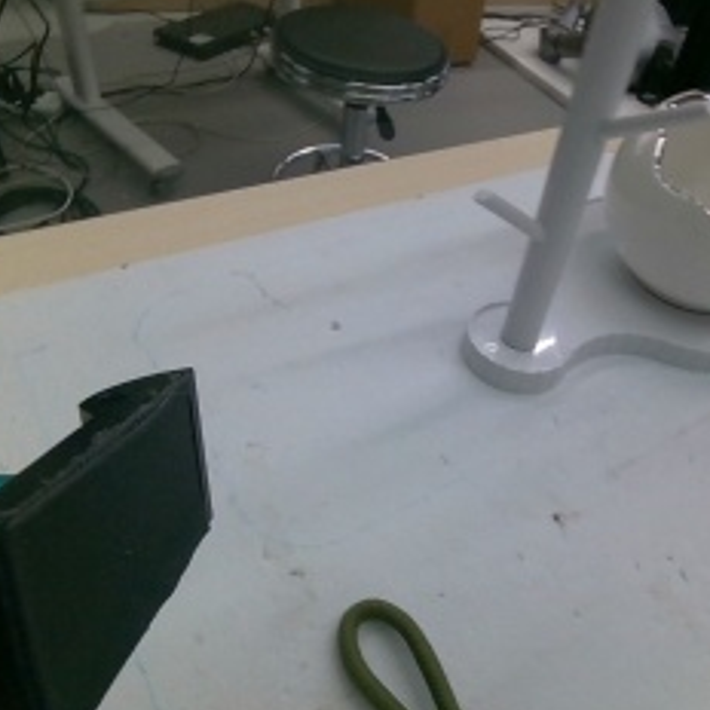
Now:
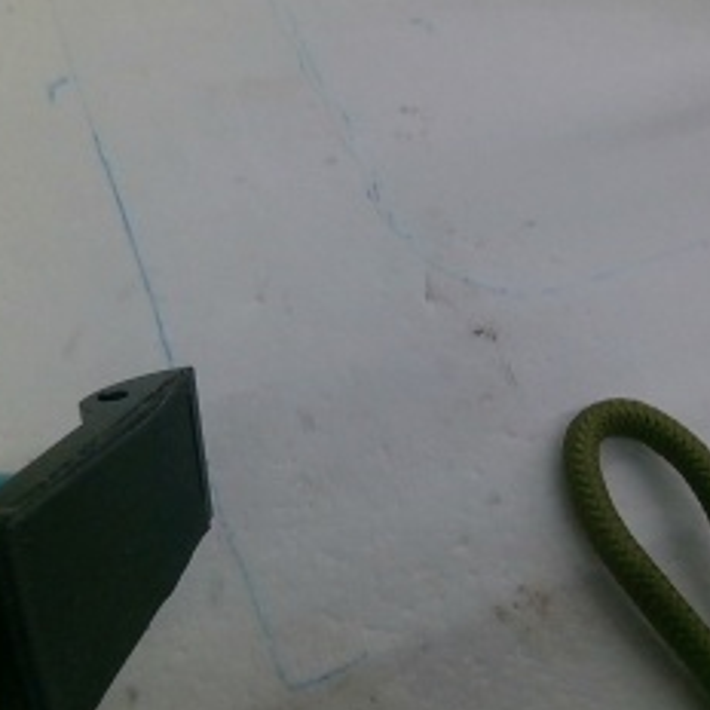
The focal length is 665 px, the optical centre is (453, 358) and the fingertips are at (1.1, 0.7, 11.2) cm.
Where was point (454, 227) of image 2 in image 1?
[280, 513]
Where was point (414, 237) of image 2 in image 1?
[257, 523]
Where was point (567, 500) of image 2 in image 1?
[340, 659]
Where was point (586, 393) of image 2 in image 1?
[354, 598]
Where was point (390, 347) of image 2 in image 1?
[244, 590]
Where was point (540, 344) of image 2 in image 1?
[328, 573]
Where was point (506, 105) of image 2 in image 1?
[311, 431]
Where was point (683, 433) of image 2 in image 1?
[399, 612]
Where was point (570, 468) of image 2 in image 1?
[341, 640]
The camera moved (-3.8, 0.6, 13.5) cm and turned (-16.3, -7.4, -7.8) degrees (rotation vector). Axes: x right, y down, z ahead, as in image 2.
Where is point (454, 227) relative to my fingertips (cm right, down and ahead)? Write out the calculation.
In image 1: (280, 513)
Lens distortion: small
With the camera's turn undone = (280, 513) rotated by (16.3, 7.4, 7.8) degrees = (366, 302)
Disparity in x = 366 − 454 = -88 px
Pixels from centre = 366 − 453 = -87 px
Depth = (focal length × move right − pixels from centre × move ahead) / disparity = (665 × (-3.8) − (-87) × 13.5) / (-88) = (-2527 − (-1174.5)) / (-88) = -1352.5 / (-88) = 15.4 cm
Right of the camera = (x − centre x) × depth / focal length = (454 − 453) × 15.4 / 665 = 0.0 cm
Down from the camera = (y − centre y) × depth / focal length = (227 − 358) × 15.4 / 665 = -3.0 cm
Offset = (right, down, depth) − fingertips = (0.0, -3.0, 15.4) − (1.1, 0.7, 11.2) = (-1.1, -3.7, 4.2) cm
Between the fingers? no
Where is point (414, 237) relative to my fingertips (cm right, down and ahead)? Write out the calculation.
In image 1: (257, 523)
Lens distortion: small
With the camera's turn undone = (257, 523) rotated by (16.3, 7.4, 7.8) degrees = (344, 308)
Disparity in y = 308 − 237 = 71 px
Pixels from centre = 308 − 358 = -50 px
Depth = (focal length × move down − pixels from centre × move ahead) / disparity = (665 × 0.6 − (-50) × 13.5) / 71 = (399 − (-675)) / 71 = 1074 / 71 = 15.1 cm
Right of the camera = (x − centre x) × depth / focal length = (414 − 453) × 15.1 / 665 = -0.9 cm
Down from the camera = (y − centre y) × depth / focal length = (237 − 358) × 15.1 / 665 = -2.7 cm
Offset = (right, down, depth) − fingertips = (-0.9, -2.7, 15.1) − (1.1, 0.7, 11.2) = (-2.0, -3.4, 3.9) cm
Between the fingers? no
